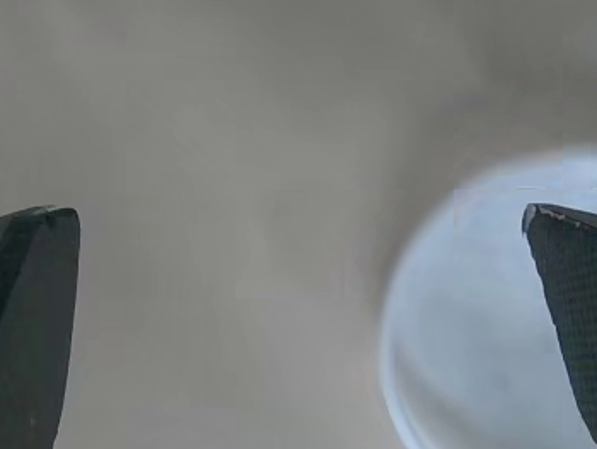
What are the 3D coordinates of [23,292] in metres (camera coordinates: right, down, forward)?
(-0.030, 0.007, 0.071)

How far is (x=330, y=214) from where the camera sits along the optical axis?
13.1 centimetres

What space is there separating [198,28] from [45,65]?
0.033 meters

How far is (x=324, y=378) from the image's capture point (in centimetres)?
13.3

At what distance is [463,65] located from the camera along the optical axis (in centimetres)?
12.5

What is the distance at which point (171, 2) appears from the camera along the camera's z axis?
12.8cm

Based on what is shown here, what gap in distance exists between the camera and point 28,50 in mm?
131

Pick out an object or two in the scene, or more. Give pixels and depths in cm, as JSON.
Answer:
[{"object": "white lid", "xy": [488, 342], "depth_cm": 12.7}]

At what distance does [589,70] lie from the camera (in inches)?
4.88

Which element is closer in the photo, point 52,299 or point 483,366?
point 52,299

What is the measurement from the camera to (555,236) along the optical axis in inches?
3.92

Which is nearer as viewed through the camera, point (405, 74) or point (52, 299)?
point (52, 299)

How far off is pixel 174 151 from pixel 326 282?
0.039 metres

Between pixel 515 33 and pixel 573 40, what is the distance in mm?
10

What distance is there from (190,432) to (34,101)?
73mm

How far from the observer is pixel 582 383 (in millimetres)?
94

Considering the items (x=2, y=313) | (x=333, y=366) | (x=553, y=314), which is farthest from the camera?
(x=333, y=366)

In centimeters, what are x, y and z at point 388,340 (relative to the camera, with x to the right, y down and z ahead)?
(1.6, 2.2, 13.1)
